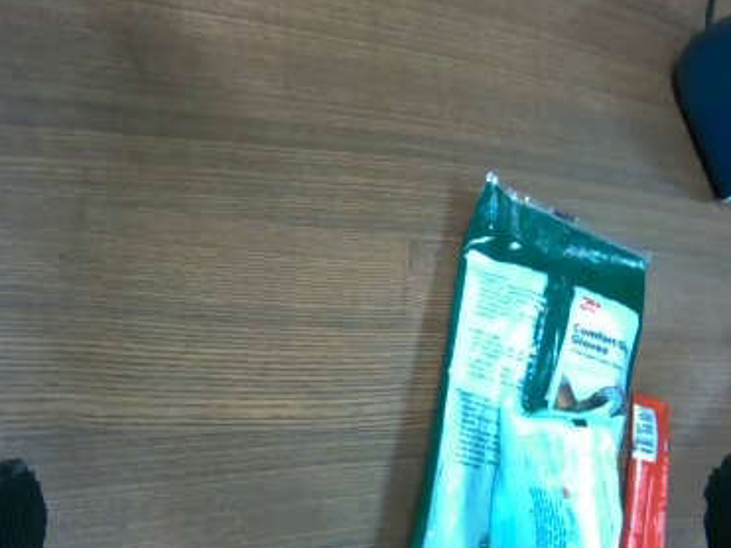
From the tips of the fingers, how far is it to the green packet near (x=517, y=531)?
about 9.8 in

